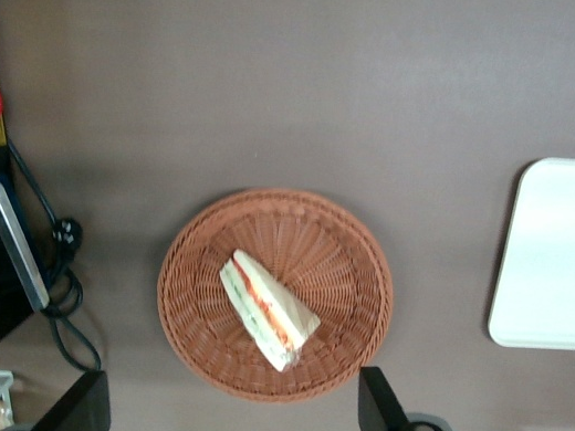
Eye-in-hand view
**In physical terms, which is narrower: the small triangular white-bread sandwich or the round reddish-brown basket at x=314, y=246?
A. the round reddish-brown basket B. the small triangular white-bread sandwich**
B. the small triangular white-bread sandwich

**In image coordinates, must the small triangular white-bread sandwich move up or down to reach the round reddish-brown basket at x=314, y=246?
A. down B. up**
B. up

